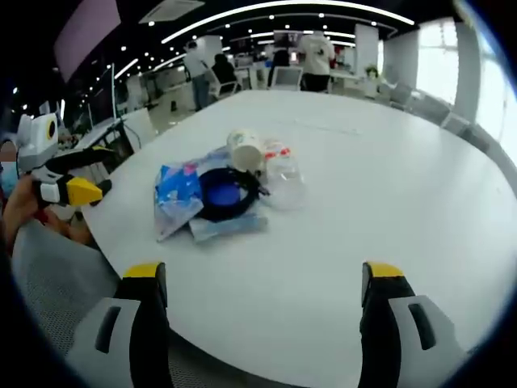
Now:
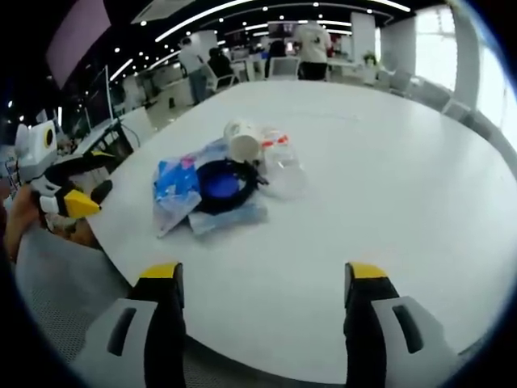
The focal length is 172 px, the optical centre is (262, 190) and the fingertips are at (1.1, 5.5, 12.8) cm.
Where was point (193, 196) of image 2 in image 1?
[195, 202]
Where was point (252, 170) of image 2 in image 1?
[254, 180]
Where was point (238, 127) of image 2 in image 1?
[242, 137]
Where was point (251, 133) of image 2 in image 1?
[254, 144]
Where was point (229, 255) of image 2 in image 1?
[229, 262]
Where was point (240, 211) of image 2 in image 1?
[241, 220]
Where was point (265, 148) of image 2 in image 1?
[267, 159]
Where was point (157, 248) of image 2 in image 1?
[156, 252]
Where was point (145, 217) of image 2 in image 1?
[146, 220]
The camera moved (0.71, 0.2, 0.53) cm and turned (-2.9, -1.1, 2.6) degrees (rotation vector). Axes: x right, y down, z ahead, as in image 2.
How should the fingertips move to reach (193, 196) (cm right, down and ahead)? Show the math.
Match in image 1: (195, 202)
Lens distortion: small
With the camera's turn undone = (195, 202) rotated by (2.9, 1.1, -2.6) degrees = (199, 196)
Parallax in x = 199 - 193 = 6 px, too small to triangulate
Depth ≈ 22.0 cm
Right of the camera ≈ -9.3 cm
Down from the camera ≈ 0.7 cm
From the fingertips = (right, down, depth) - fingertips = (-9.3, 0.7, 22.0) - (1.1, 5.5, 12.8) = (-10.4, -4.8, 9.2) cm
If I closed now, would that point be between the fingertips? no
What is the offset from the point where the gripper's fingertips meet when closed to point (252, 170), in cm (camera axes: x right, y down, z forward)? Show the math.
Match in image 1: (254, 180)
Lens distortion: small
With the camera's turn undone = (254, 180) rotated by (2.9, 1.1, -2.6) degrees = (257, 172)
Parallax in x = 257 - 252 = 5 px, too small to triangulate
Depth ≈ 27.0 cm
Right of the camera = (x - centre x) * depth / focal length = (252 - 262) * 27.0 / 172 = -1.6 cm
Down from the camera = (y - centre y) * depth / focal length = (170 - 190) * 27.0 / 172 = -3.1 cm
From the fingertips = (right, down, depth) - fingertips = (-1.6, -3.1, 27.0) - (1.1, 5.5, 12.8) = (-2.7, -8.6, 14.2) cm
If I closed now, would that point be between the fingertips? no
